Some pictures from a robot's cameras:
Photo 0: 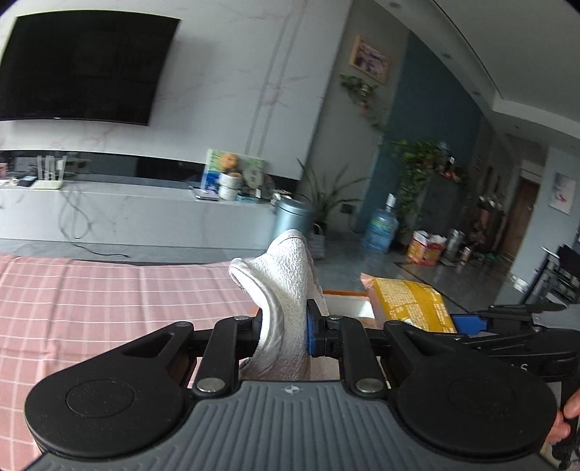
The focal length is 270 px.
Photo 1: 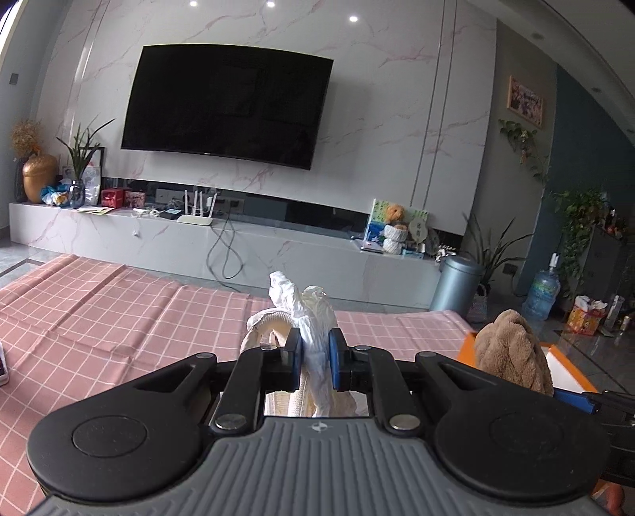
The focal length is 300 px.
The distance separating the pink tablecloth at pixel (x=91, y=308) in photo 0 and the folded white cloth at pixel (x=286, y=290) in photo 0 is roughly 0.43 meters.
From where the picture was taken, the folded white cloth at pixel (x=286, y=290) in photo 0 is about 0.13 meters away.
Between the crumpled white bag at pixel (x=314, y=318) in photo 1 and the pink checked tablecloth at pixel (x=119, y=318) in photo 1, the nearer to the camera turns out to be the crumpled white bag.
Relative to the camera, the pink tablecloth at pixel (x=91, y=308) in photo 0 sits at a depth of 0.37 meters.
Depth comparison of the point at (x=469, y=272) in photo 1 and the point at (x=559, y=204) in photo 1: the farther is the point at (x=559, y=204) in photo 1.
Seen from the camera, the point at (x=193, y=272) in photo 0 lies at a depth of 0.59 meters.
